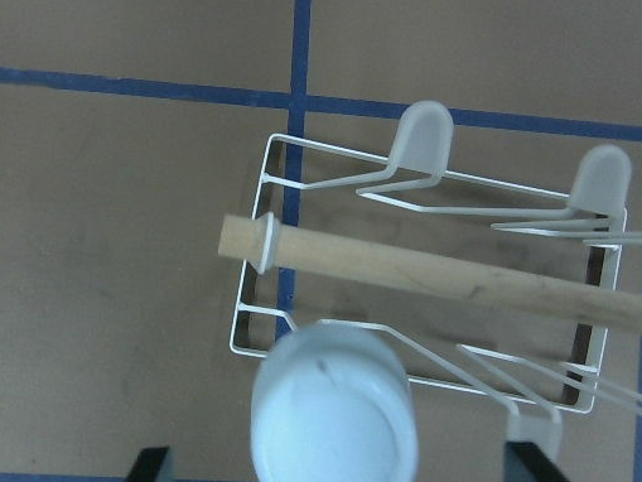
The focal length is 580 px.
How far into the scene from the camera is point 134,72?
34.7cm

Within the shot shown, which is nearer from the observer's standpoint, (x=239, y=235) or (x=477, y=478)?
(x=239, y=235)

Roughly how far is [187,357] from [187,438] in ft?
0.161

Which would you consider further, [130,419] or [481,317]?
[481,317]

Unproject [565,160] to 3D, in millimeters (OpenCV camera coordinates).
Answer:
(157, -52, 383)

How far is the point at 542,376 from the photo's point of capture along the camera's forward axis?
0.380 meters

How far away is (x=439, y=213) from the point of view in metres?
0.371

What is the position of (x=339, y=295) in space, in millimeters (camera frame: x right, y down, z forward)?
(12, 34, 363)

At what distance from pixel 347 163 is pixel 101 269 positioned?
0.163 metres

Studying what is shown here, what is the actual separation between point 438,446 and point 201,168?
0.228 m

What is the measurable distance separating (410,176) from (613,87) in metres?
0.149

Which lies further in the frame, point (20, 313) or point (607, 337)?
point (607, 337)

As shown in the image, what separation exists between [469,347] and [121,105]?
262 millimetres

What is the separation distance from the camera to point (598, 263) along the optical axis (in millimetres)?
385

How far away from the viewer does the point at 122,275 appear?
0.345 m

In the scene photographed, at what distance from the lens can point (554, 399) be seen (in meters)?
0.380

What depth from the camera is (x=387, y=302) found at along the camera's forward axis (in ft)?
1.203

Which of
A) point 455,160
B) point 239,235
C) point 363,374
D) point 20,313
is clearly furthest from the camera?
point 455,160

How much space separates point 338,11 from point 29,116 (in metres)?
0.197

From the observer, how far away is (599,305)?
19.8 cm

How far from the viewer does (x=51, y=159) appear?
1.116 feet

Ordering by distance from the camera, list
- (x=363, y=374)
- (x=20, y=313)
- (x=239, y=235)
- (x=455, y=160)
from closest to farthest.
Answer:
(x=239, y=235)
(x=363, y=374)
(x=20, y=313)
(x=455, y=160)

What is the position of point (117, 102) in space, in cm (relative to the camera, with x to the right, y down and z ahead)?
(-12.2, -8.3, 34.6)
